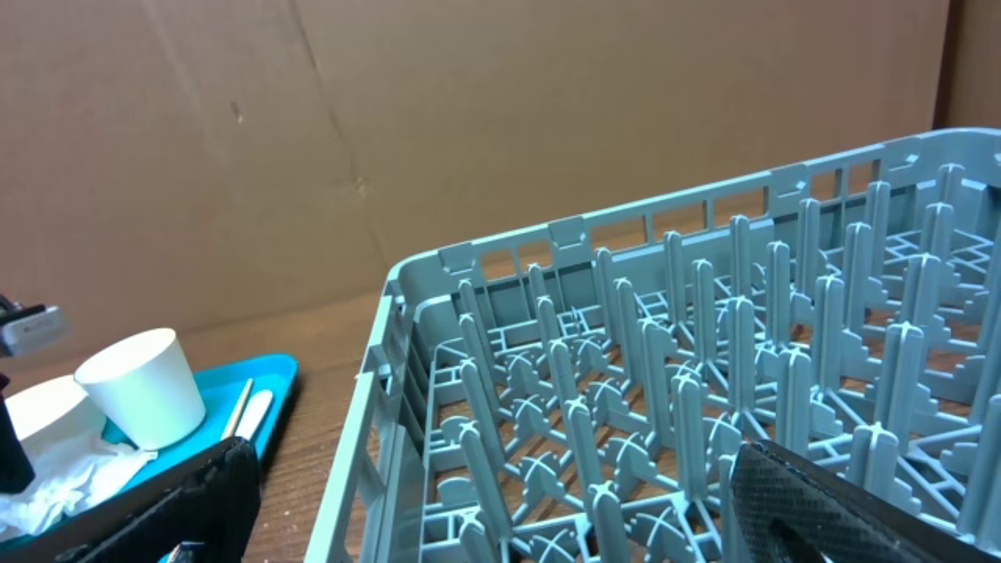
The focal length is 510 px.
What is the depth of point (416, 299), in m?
0.432
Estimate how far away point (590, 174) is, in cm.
59.2
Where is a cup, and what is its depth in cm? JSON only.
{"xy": [136, 377], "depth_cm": 39.4}
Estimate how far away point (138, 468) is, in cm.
41.1
